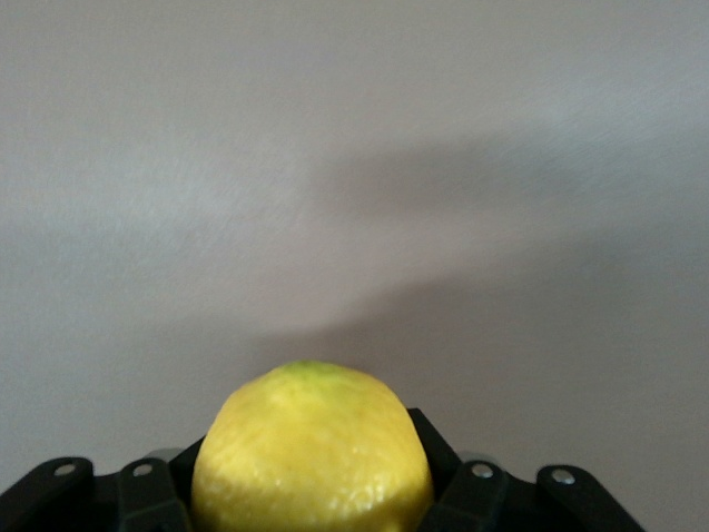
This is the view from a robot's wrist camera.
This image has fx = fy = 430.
lens-to-lemon seen at column 312, row 451 distance - 10 cm.
the surface at column 122, row 424 depth - 22 cm.
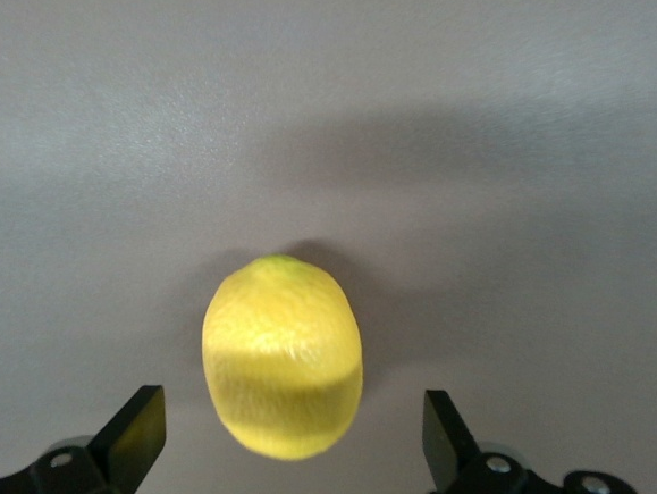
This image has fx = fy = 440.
lens-to-yellow lemon seen at column 283, row 358 distance - 15 cm.
the surface at column 160, row 247 depth - 20 cm.
